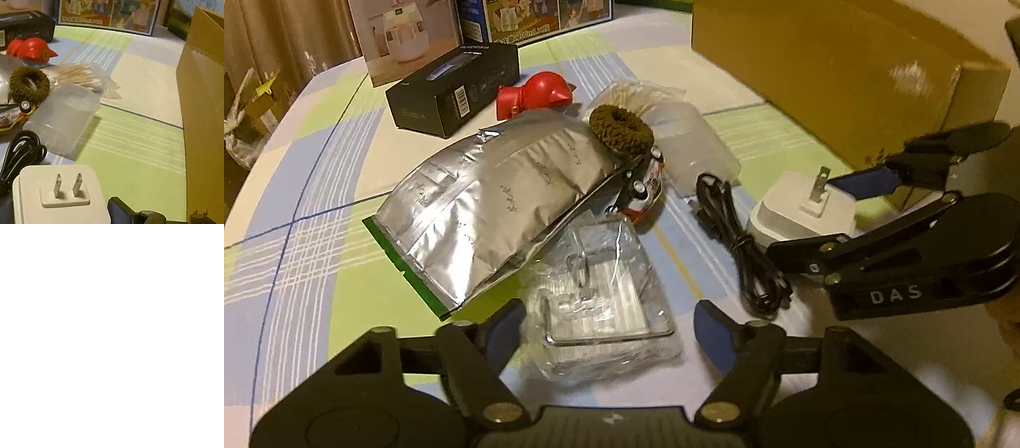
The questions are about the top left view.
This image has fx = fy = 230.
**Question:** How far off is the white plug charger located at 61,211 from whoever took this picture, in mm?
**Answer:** 116 millimeters

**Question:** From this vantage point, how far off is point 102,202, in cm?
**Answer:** 12.7 centimeters

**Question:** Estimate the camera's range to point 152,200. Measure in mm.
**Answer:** 193 millimeters

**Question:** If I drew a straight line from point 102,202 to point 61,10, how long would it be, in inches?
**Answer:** 17.5 inches

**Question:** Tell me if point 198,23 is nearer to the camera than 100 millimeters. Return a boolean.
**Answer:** false

